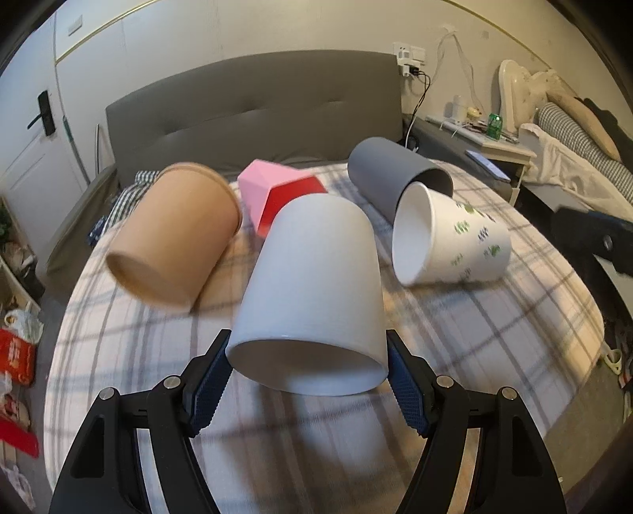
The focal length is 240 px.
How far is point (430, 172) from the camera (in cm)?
17.7
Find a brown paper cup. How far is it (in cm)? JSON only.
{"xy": [168, 247], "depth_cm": 12.5}
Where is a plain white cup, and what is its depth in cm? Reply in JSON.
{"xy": [308, 332], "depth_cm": 7.5}
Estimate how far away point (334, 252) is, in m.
0.103
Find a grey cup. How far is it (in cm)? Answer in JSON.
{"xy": [381, 167], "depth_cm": 19.8}
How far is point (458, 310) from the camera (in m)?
0.152
